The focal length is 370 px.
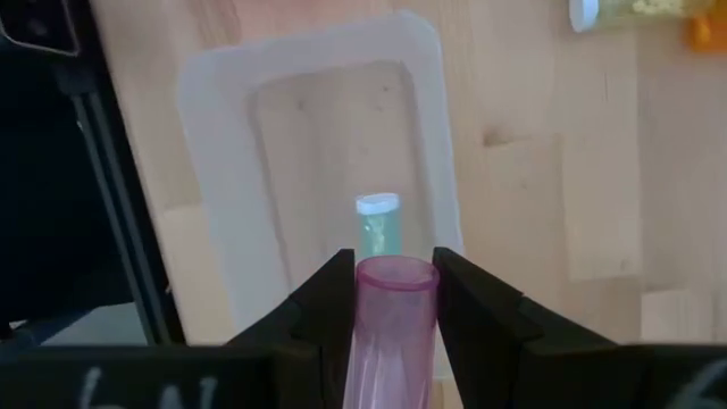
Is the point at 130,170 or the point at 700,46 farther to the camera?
the point at 130,170

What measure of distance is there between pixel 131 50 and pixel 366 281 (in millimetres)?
235

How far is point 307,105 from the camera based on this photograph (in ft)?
0.771

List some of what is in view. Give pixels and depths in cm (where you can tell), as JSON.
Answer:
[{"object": "clear bin", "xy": [309, 135]}, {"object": "pink bottle", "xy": [397, 307], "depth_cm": 10.8}, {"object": "teal bottle", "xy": [378, 227], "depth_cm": 24.7}]

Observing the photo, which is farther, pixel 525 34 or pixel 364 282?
pixel 525 34

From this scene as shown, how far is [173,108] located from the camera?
0.242 meters

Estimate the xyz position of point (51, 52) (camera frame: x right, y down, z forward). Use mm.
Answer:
(-187, -90, 215)

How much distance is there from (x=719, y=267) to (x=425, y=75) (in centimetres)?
22.8

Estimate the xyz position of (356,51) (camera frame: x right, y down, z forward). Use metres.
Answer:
(-0.006, -0.094, 0.226)

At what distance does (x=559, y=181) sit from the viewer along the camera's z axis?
232mm

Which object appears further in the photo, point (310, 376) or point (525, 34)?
point (525, 34)

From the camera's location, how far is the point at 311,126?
23.7cm

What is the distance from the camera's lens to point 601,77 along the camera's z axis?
0.715ft

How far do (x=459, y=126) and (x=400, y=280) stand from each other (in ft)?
0.489

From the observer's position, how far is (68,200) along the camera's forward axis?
0.344 metres

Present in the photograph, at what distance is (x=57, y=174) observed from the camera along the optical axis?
1.048ft

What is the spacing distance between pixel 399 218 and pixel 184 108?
161 millimetres

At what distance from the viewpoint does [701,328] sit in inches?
9.63
